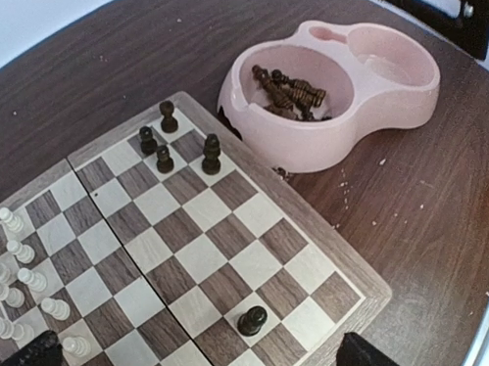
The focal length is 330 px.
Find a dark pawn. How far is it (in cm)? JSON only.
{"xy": [170, 123], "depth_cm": 30.9}
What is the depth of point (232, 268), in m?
0.24
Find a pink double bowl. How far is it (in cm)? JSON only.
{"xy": [380, 77], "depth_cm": 31.0}
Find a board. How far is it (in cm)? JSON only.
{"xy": [150, 252], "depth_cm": 25.4}
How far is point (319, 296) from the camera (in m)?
0.23
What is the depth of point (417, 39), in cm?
44.1
